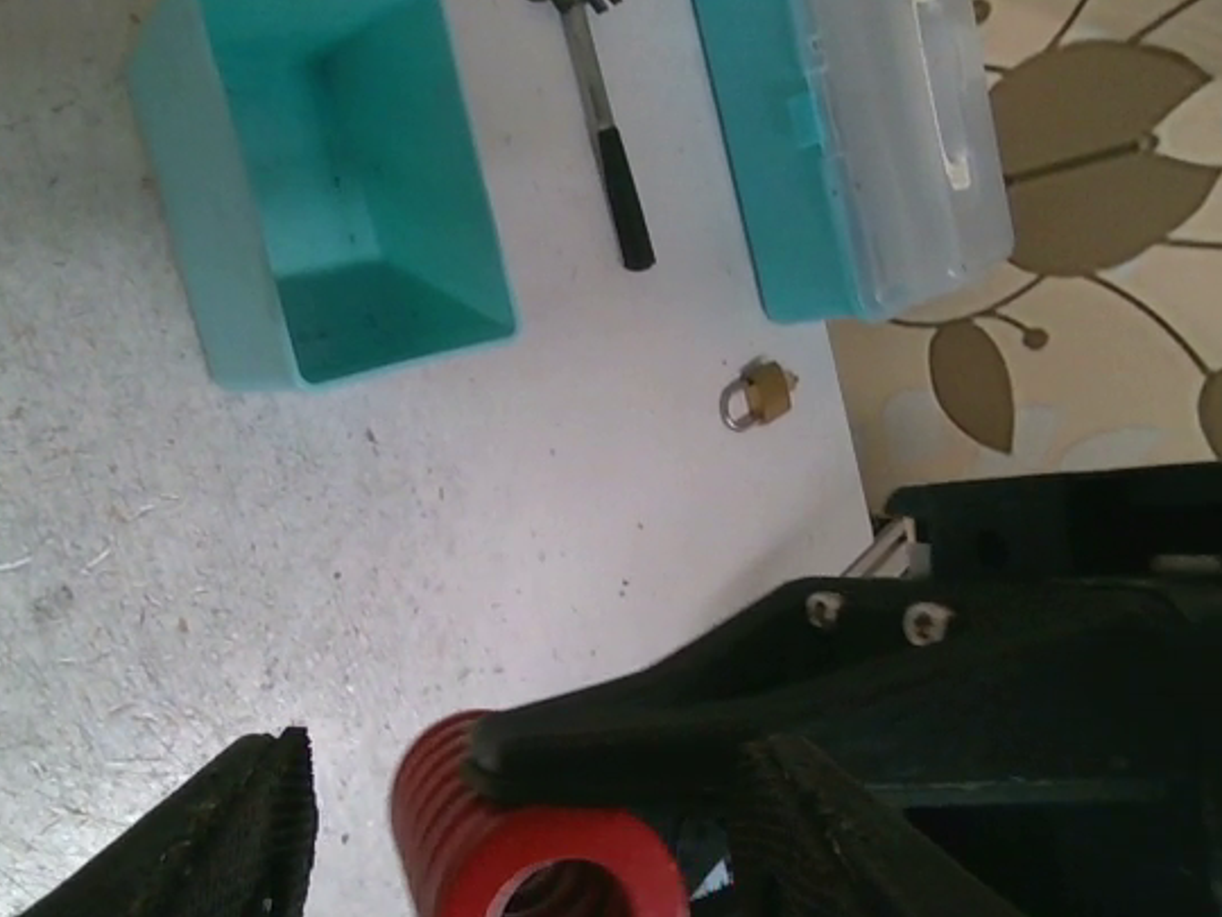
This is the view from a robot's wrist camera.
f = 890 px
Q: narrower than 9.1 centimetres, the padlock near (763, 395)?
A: yes
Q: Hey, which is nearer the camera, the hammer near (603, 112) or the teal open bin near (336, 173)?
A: the teal open bin
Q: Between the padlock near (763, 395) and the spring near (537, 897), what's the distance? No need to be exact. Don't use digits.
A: fifty-three centimetres
